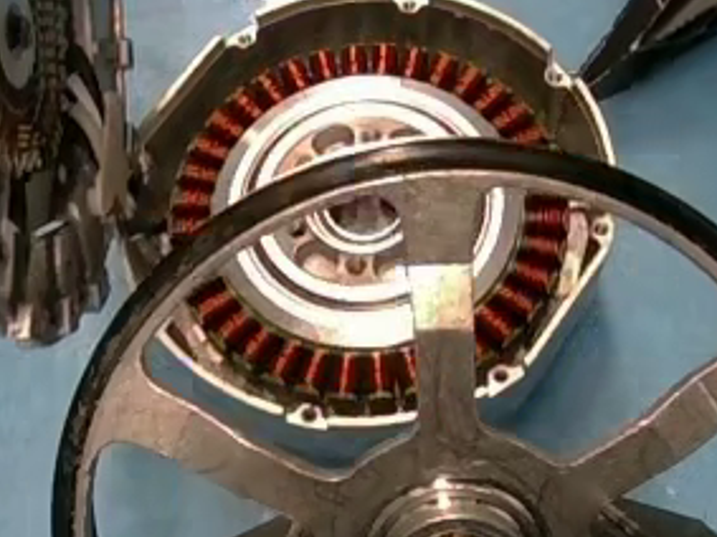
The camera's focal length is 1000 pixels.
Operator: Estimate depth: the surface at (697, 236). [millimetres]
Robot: 92 mm, roughly.
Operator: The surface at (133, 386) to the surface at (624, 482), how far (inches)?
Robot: Close to 1.9 in.
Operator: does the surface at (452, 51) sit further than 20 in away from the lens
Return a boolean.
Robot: false
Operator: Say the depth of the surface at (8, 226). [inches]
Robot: About 5.3 in.
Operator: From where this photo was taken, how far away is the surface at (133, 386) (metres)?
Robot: Depth: 0.094 m.
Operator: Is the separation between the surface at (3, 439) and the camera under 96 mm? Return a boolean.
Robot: false
